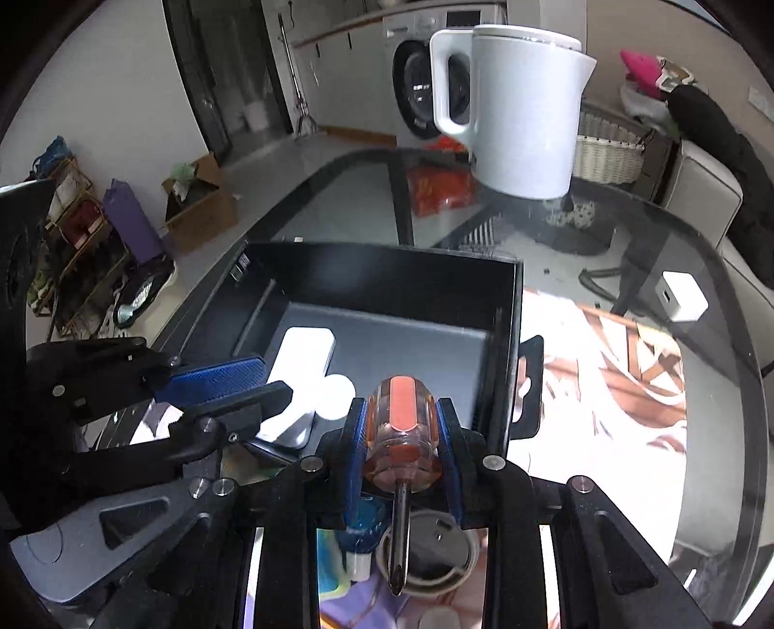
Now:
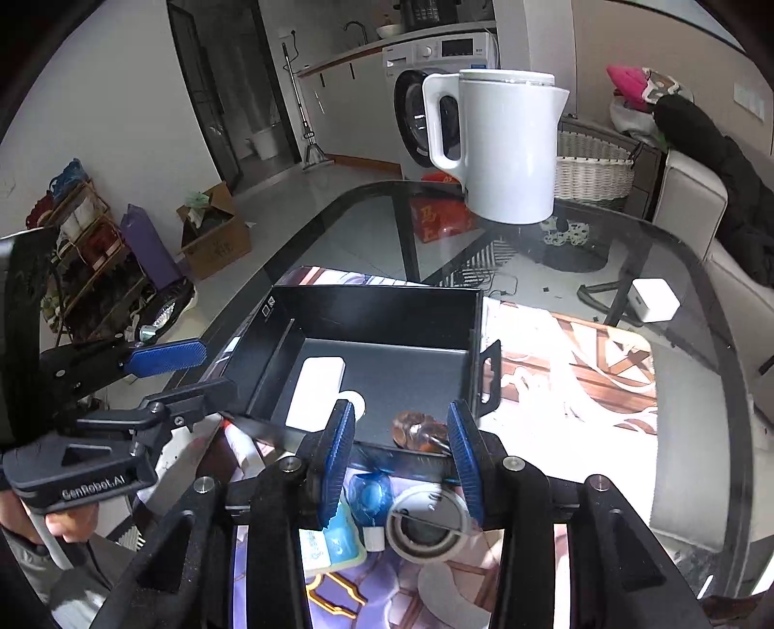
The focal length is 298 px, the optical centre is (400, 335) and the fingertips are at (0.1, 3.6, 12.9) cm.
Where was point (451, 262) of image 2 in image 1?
[448, 236]
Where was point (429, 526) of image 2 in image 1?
[431, 558]
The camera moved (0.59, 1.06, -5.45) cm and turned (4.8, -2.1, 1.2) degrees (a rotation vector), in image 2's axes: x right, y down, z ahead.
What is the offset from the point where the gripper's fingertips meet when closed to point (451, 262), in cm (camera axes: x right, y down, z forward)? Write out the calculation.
Same point in image 1: (448, 236)
Lens distortion: too large to triangulate
Estimated depth ~ 34.2 cm
Right of the camera ~ 6.0 cm
Down from the camera ~ -8.7 cm
Offset = (right, down, depth) - fingertips = (6.0, -8.7, 34.2) - (0.1, 3.6, 12.9) = (5.9, -12.3, 21.3) cm
Would the fingertips close on that exact spot? no
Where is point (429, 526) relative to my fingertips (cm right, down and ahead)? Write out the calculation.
Same point in image 1: (431, 558)
Lens distortion: too large to triangulate
Estimated depth ~ 15.6 cm
Right of the camera ~ 1.8 cm
Down from the camera ~ 11.8 cm
Offset = (right, down, depth) - fingertips = (1.8, 11.8, 15.6) - (0.1, 3.6, 12.9) = (1.7, 8.2, 2.7) cm
Would the fingertips close on that exact spot? no
